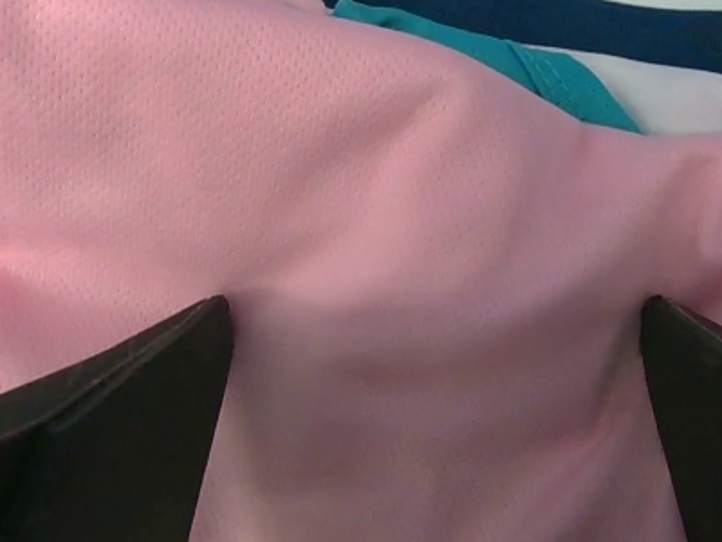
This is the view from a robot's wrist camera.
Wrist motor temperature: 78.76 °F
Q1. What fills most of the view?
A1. Soft, wrinkled fabric fills most of the view, with other cloth behind it.

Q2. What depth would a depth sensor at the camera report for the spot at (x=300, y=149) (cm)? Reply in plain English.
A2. The spot at (x=300, y=149) sits 13.4 centimeters from the camera.

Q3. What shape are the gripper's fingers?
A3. Tapered, with rounded tips

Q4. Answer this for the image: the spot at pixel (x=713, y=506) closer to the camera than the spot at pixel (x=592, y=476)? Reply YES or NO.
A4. YES

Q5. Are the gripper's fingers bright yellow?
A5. No, the gripper's fingers are dark, nearly black.

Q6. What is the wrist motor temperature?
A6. 78.76 °F

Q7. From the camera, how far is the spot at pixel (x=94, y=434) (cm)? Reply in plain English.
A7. The spot at pixel (x=94, y=434) appears at a camera distance of 9.7 centimeters.

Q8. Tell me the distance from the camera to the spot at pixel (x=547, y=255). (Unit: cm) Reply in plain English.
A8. The spot at pixel (x=547, y=255) has a depth from the camera of 13.3 centimeters.

